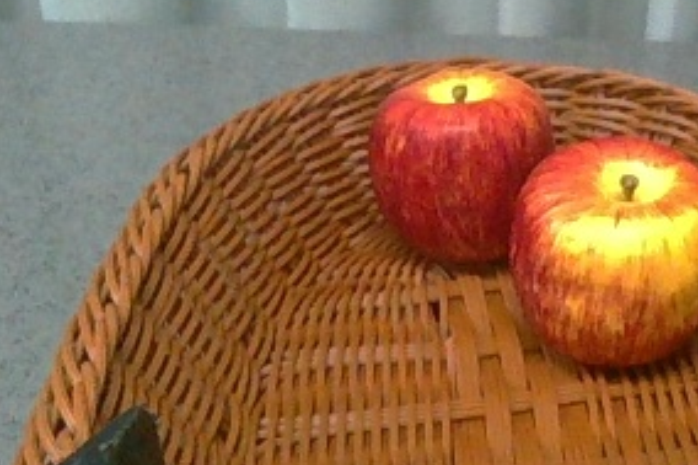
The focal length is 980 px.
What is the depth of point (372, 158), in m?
0.36
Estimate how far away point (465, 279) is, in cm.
37.4
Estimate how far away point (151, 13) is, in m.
0.67
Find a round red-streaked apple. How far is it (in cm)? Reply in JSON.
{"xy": [618, 227], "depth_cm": 30.1}
